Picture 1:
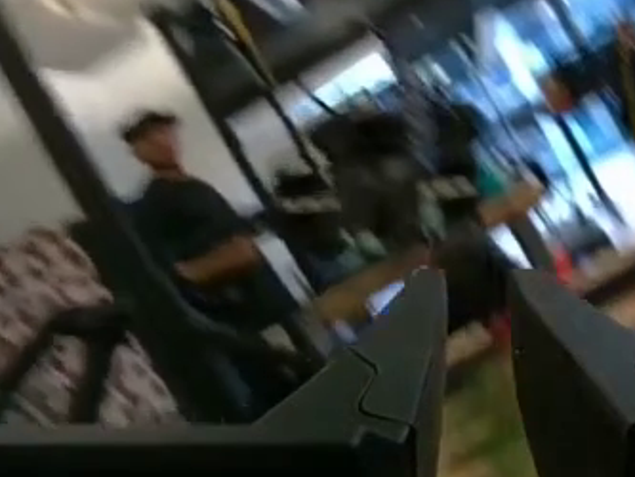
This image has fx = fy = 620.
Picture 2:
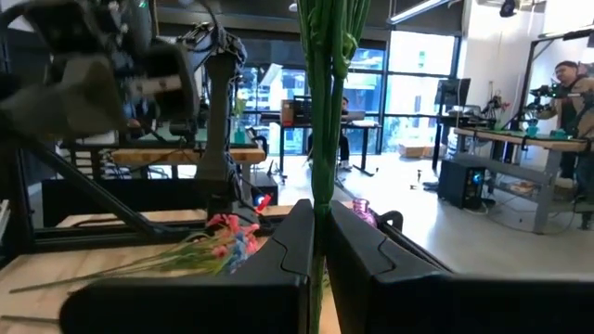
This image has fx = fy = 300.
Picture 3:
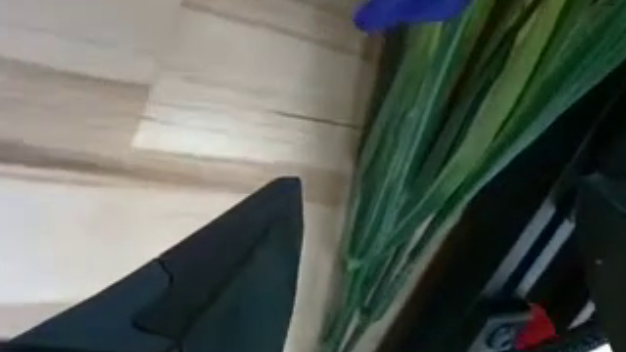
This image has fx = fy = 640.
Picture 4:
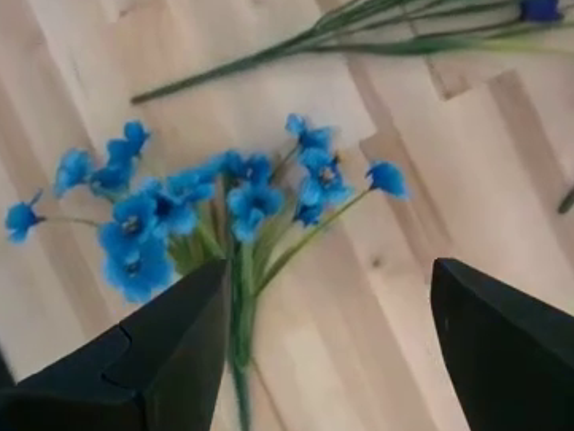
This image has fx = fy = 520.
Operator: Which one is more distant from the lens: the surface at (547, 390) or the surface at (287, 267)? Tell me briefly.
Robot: The surface at (287, 267) is farther.
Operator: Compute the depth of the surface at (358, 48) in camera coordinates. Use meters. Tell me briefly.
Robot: 0.307 metres or so.
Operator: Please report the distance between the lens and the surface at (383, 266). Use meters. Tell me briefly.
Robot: I'd say 0.323 metres.
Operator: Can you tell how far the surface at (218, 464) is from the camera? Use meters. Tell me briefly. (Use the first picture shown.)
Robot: I'd estimate 0.037 metres.
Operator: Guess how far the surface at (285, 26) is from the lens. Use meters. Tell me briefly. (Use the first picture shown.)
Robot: It's about 3.951 metres away.
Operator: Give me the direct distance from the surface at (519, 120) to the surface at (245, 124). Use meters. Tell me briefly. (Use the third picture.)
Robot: My estimate is 0.057 metres.
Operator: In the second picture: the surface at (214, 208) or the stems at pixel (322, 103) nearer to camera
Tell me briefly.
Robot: Pretty sure it's the stems at pixel (322, 103).
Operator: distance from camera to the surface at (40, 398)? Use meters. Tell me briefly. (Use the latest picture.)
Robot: Close to 0.039 metres.
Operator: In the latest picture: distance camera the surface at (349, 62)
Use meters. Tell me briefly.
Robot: I'd say 0.310 metres.
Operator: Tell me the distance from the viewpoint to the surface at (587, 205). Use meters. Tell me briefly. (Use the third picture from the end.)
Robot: Close to 2.681 metres.
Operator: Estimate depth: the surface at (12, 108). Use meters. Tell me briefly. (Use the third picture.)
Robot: About 0.118 metres from the camera.
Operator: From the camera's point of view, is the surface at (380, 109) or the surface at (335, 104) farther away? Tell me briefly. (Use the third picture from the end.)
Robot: The surface at (380, 109) is farther.
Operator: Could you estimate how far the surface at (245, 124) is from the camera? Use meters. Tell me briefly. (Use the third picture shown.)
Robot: 0.135 metres.
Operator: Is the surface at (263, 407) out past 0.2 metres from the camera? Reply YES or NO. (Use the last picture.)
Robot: YES
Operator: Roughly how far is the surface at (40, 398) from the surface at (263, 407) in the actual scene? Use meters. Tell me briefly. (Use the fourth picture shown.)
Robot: The distance is about 0.335 metres.
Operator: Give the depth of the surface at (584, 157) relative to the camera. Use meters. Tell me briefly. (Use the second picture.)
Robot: 2.596 metres or so.
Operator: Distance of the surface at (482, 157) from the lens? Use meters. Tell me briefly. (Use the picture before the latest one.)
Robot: 0.132 metres, roughly.
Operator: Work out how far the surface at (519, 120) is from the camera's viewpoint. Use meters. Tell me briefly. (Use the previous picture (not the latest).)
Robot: I'd say 0.127 metres.
